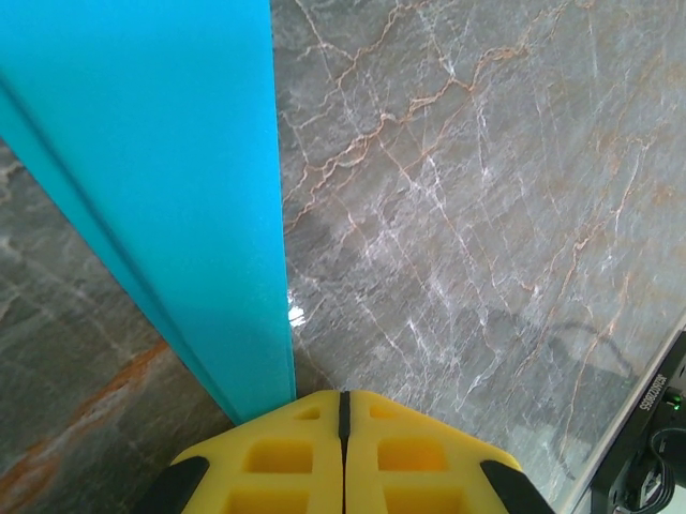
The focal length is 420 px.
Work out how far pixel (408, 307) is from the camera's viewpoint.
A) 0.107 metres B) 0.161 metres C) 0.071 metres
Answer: A) 0.107 metres
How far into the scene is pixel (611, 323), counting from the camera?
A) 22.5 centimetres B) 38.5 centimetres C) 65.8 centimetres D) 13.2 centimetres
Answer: A) 22.5 centimetres
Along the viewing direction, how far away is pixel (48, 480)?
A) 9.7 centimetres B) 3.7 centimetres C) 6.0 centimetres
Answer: C) 6.0 centimetres
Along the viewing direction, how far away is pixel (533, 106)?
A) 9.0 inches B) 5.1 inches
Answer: B) 5.1 inches
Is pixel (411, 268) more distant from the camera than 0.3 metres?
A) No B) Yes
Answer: A) No
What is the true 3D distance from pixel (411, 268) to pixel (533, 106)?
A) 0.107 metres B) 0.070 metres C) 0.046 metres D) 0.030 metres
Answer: B) 0.070 metres
